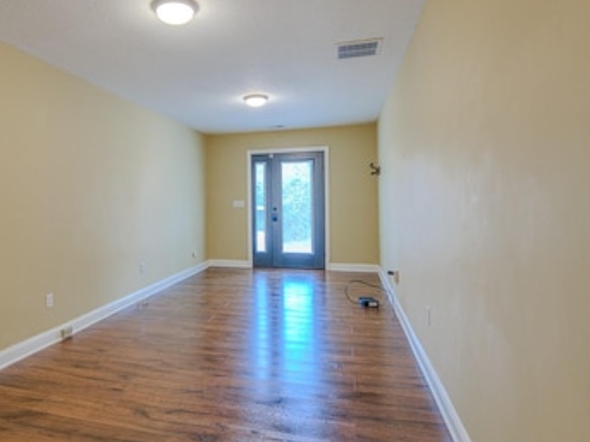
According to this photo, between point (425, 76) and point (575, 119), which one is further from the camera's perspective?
point (425, 76)

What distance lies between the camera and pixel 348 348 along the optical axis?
10.9ft

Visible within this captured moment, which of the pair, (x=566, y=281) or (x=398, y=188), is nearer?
(x=566, y=281)

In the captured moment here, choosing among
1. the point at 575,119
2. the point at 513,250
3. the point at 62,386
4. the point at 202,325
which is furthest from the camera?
the point at 202,325

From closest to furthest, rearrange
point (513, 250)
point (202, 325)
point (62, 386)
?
point (513, 250) < point (62, 386) < point (202, 325)

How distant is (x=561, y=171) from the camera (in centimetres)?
112

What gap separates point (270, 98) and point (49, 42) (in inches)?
101

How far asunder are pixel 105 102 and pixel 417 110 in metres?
3.04

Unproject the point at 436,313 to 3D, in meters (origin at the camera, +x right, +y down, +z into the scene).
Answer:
(0.80, 0.56, 2.60)

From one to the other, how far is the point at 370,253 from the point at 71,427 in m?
5.45

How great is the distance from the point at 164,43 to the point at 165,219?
2956mm

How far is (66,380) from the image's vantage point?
2428 millimetres

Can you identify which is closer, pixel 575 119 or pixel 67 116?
pixel 575 119

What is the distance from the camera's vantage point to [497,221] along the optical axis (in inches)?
60.8

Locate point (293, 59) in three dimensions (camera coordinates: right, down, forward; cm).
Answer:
(-6, -143, 339)

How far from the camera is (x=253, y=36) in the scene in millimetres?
2841

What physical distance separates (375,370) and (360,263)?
3.94 metres

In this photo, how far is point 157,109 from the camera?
4783 millimetres

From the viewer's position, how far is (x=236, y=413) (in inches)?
87.9

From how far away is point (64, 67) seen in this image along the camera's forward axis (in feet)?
10.1

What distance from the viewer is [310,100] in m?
4.84

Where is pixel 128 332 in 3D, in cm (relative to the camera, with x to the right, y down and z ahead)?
(-160, 105, 343)

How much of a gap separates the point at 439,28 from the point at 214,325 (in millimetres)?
3019
